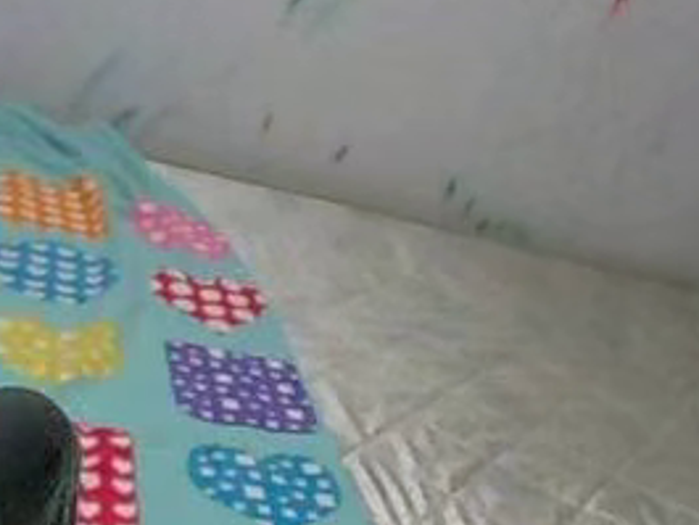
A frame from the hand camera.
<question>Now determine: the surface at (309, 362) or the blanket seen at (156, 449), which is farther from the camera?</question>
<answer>The surface at (309, 362) is further away.</answer>
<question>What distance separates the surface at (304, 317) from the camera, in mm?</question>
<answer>Around 1137 mm.</answer>
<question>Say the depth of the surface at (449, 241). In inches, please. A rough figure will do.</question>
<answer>Roughly 61 in from the viewpoint.</answer>
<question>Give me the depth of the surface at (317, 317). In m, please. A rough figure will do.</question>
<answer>It's roughly 1.15 m from the lens.</answer>
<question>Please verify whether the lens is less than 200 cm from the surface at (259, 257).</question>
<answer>Yes</answer>
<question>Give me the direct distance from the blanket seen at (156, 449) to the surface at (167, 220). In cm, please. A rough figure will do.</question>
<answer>I'd say 46 cm.</answer>
